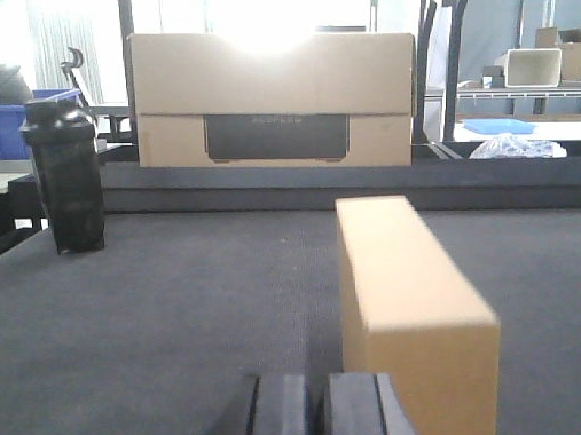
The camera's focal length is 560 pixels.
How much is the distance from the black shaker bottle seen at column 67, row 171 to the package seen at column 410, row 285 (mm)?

approximately 595 mm

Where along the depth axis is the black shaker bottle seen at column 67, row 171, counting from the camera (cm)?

approximately 72.8 cm

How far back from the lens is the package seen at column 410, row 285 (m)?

approximately 0.264 m

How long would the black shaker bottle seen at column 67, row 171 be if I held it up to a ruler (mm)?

approximately 199 mm

